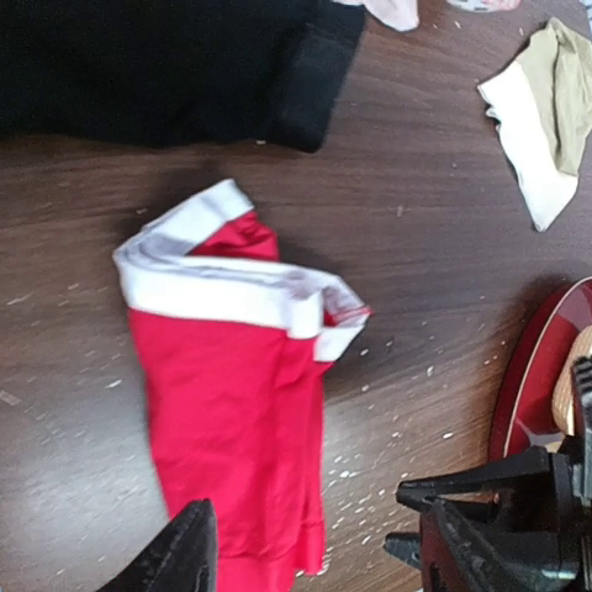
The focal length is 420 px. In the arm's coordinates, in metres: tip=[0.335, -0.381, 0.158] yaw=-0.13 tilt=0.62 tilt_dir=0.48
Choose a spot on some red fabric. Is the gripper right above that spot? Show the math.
Red fabric: pixel (234, 387)
Going straight down, the gripper lands at: (201, 395)
Gap right in the image ≈ 0.019 m
Gap up in the image ≈ 0.000 m
Image right, in the arm's axes = (cos(yaw), sin(yaw)) = (cos(-0.13), sin(-0.13)) = (0.992, -0.130)
Image up, in the arm's axes = (-sin(yaw), cos(yaw)) = (0.130, 0.992)
Move = gap right × image right + gap up × image up = 0.019 × (0.992, -0.130) + 0.000 × (0.130, 0.992) = (0.019, -0.002) m
Target = tip + move = (0.335, -0.381) + (0.019, -0.002) = (0.354, -0.383) m
Length of the move = √(0.019² + (-0.002)²) = 0.019 m
Lined up (within 0.02 m)? 0.019 < 0.02, so yes
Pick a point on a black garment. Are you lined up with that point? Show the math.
Black garment: pixel (149, 73)
Going straight down, the gripper lands at: (201, 395)
Gap right in the image ≈ -0.026 m
Gap up in the image ≈ 0.159 m
Image right, in the arm's axes = (cos(yaw), sin(yaw)) = (cos(-0.13), sin(-0.13)) = (0.992, -0.130)
Image up, in the arm's axes = (-sin(yaw), cos(yaw)) = (0.130, 0.992)
Move = gap right × image right + gap up × image up = -0.026 × (0.992, -0.130) + 0.159 × (0.130, 0.992) = (-0.005, 0.161) m
Target = tip + move = (0.335, -0.381) + (-0.005, 0.161) = (0.330, -0.220) m
Length of the move = √((-0.005)² + 0.161²) = 0.161 m
Lined up (within 0.02 m)? 0.161 ≥ 0.02, so no
